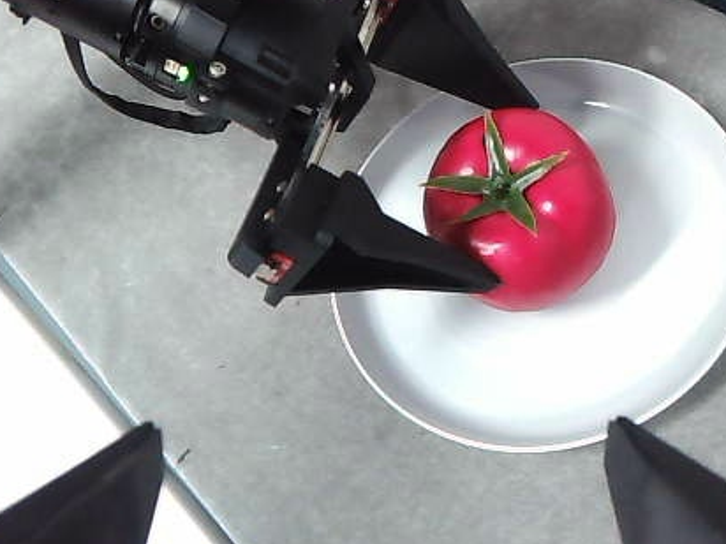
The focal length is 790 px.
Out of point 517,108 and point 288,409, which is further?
point 288,409

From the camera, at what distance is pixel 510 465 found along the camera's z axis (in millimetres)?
327

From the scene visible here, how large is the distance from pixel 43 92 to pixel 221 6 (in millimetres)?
348

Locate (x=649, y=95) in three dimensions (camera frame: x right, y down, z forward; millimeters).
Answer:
(127, -78, 349)

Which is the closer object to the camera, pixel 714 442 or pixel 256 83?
pixel 256 83

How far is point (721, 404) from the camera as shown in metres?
0.304

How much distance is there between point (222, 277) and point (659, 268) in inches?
8.61

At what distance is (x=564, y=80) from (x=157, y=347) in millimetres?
247

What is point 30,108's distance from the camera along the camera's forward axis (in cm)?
53.8

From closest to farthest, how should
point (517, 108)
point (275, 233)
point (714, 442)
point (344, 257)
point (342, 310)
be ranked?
point (275, 233)
point (344, 257)
point (714, 442)
point (517, 108)
point (342, 310)

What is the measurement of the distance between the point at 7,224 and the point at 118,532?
0.443 m

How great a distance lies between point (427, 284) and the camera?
0.290 m

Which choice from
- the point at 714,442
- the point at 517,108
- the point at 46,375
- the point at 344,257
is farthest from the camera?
the point at 46,375

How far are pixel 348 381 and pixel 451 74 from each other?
0.147 m

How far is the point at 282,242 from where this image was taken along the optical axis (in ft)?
0.828

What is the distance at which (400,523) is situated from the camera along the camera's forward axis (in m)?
0.336

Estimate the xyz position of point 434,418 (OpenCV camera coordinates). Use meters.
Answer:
(0.030, 0.062, 0.337)

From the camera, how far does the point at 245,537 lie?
1.187ft

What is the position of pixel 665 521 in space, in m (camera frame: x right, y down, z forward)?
(0.038, 0.031, 0.099)

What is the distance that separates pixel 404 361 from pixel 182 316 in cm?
13.3

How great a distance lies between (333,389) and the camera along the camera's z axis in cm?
37.2

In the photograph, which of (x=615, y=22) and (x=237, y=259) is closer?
(x=237, y=259)

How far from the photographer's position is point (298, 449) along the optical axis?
368mm
